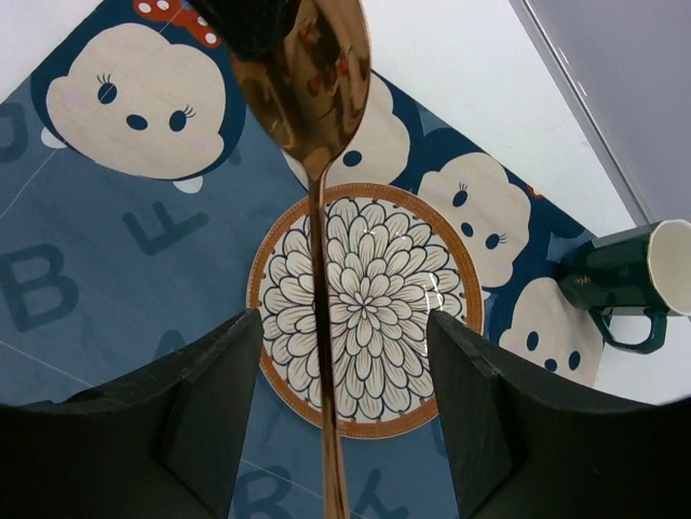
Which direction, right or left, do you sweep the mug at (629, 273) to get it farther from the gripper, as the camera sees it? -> right
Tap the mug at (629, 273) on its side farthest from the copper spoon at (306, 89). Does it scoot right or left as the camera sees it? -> left
